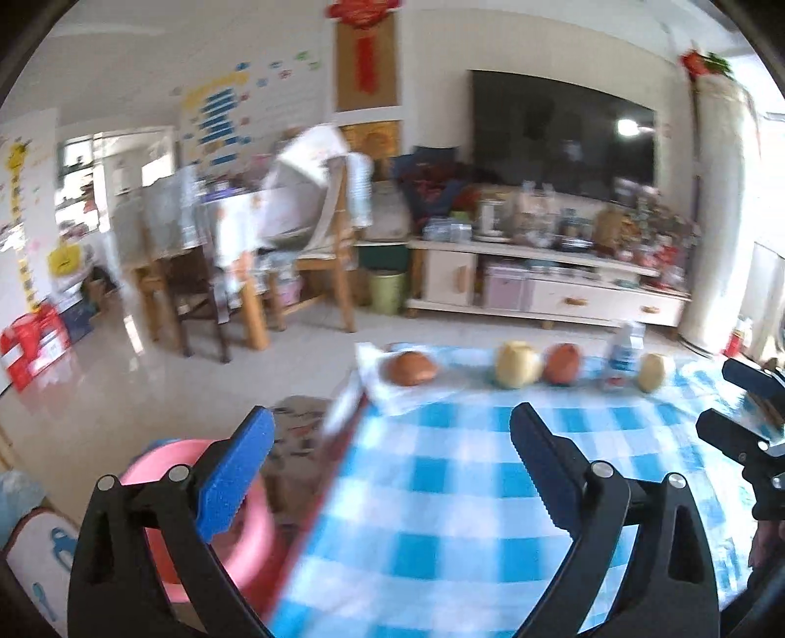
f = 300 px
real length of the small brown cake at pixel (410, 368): 88 millimeters
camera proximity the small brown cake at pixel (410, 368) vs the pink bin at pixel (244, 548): the pink bin
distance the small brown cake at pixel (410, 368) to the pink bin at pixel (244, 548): 364 millimeters
